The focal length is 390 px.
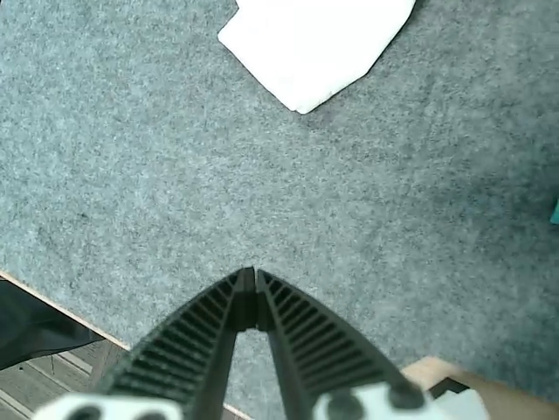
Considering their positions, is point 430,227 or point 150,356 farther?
point 430,227

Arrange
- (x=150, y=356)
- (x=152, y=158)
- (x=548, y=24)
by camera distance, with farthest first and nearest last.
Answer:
(x=152, y=158), (x=548, y=24), (x=150, y=356)

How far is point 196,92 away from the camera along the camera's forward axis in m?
0.284

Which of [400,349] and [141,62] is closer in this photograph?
[400,349]

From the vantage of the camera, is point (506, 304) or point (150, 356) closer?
point (150, 356)

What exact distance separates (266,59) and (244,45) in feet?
0.061

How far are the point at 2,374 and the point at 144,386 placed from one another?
1.384 meters

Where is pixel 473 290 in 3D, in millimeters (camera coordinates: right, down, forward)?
(112, 45, 226)

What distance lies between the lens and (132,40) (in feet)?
0.988

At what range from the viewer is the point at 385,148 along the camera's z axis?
243 millimetres

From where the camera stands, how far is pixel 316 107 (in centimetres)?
25.4

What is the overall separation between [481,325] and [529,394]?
4.4 centimetres

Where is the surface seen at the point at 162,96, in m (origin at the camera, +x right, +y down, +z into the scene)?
(-0.085, -0.084, 0.292)

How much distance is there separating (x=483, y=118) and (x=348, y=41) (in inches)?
3.60

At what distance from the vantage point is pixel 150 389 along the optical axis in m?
0.080

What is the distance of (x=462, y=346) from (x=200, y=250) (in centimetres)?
17.7

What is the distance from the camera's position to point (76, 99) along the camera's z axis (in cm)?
31.7

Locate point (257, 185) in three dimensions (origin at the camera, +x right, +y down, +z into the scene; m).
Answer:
(-0.014, -0.017, 0.269)

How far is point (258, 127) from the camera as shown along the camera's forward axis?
269mm

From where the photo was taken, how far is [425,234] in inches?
9.23

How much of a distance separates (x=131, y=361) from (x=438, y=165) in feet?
0.666

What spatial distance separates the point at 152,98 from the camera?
0.968ft

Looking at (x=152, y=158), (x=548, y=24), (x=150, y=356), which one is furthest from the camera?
(x=152, y=158)
